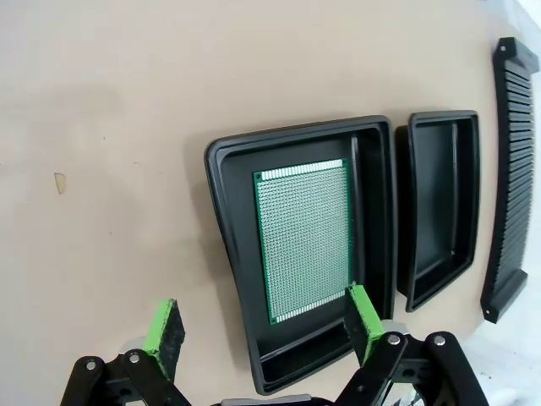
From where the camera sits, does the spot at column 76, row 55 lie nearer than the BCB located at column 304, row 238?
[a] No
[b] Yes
b
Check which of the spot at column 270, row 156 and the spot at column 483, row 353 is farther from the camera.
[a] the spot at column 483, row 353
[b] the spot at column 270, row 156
a
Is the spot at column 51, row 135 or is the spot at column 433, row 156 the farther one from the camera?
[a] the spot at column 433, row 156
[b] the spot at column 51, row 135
a
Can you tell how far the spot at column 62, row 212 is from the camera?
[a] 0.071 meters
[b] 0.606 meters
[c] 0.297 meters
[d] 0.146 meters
d
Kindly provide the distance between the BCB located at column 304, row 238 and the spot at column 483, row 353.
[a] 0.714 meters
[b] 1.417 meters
a
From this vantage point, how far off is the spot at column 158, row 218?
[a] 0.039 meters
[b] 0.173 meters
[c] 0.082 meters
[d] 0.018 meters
b
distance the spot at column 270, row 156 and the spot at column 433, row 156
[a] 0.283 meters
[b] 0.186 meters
b
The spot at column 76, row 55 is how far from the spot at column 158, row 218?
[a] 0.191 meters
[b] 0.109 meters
b
